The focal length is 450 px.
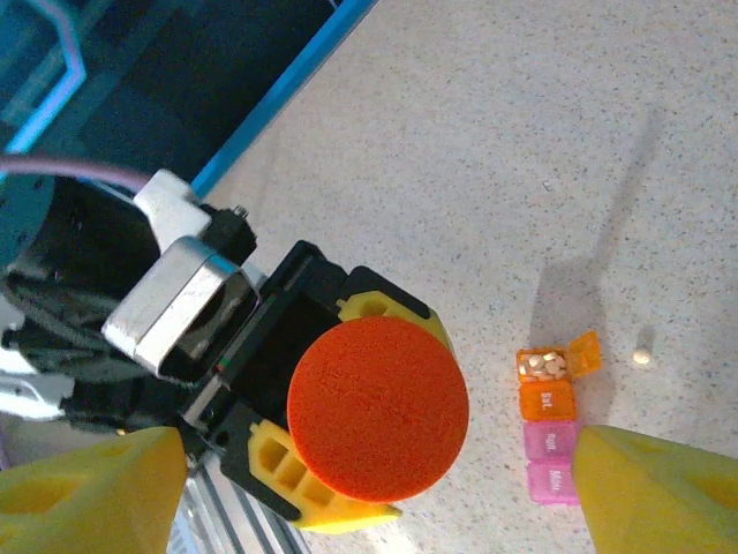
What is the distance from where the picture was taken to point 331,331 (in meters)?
0.13

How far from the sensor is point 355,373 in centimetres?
12.1

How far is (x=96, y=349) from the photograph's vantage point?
0.700 feet

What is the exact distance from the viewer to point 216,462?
1.650 ft

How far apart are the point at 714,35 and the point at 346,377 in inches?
19.53

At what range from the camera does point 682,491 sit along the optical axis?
0.210ft

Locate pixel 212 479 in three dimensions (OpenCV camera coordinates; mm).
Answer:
(-175, 219, 496)

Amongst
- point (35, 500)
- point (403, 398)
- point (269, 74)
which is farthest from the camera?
point (269, 74)

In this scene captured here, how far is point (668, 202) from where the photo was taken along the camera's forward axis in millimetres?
375

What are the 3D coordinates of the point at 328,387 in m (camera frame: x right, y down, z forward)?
(-0.011, 0.028, 0.120)

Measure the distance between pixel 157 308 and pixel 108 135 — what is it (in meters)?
0.63

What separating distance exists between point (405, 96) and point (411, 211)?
6.73 inches

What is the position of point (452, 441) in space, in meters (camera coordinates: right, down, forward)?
(0.021, 0.042, 0.118)

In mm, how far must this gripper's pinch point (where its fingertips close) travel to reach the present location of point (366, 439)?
24

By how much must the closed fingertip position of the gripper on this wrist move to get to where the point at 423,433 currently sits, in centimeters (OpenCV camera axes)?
(1.2, 0.5, 2.5)

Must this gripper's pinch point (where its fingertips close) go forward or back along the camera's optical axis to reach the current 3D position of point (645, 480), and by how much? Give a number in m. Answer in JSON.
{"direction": "back", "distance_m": 0.023}

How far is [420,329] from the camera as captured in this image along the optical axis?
0.13 m

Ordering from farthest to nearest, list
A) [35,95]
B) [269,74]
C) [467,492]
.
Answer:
[269,74]
[35,95]
[467,492]

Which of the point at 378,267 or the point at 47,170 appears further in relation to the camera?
the point at 378,267

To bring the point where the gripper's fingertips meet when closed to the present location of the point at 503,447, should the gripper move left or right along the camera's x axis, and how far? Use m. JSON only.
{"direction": "right", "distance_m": 0.107}

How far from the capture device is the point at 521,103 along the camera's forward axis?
0.48 metres

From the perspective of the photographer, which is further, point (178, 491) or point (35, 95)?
point (35, 95)

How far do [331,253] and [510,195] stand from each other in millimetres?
210

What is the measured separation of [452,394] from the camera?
121 mm

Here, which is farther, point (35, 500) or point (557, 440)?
point (557, 440)

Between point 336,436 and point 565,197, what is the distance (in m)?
0.38

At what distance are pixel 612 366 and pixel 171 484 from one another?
1.151ft
